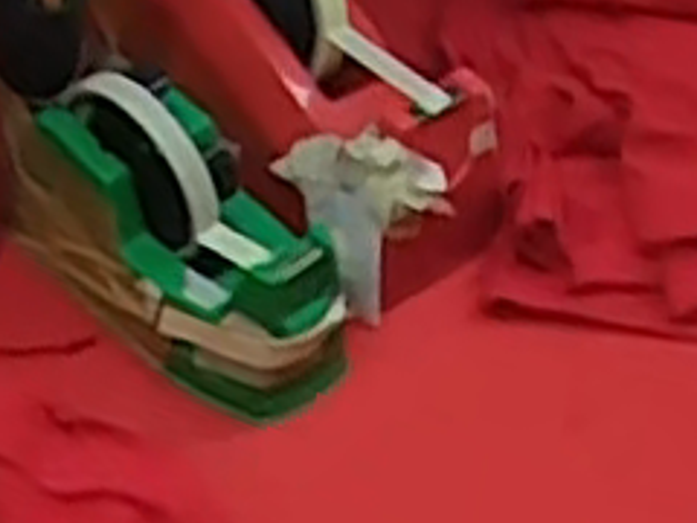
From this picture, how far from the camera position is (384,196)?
2.362 ft

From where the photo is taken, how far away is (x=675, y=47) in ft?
2.829

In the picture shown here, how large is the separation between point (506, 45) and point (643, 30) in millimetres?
68

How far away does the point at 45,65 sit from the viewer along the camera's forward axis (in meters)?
0.744

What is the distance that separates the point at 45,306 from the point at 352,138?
0.146 metres

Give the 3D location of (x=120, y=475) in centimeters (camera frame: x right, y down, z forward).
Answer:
(-8.1, 7.6, 64.7)

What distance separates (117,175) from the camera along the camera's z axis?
2.343ft

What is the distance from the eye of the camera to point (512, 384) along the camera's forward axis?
0.738 m

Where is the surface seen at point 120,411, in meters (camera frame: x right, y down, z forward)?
(-0.087, 0.057, 0.690)

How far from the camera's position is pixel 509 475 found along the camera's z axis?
70.8 centimetres

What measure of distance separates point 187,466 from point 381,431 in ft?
0.277

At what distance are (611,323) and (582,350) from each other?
0.77 inches

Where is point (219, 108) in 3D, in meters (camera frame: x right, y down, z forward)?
(-0.055, -0.066, 0.774)

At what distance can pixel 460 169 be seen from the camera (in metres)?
0.746

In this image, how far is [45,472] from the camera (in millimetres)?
646

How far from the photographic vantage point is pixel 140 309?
0.723 m
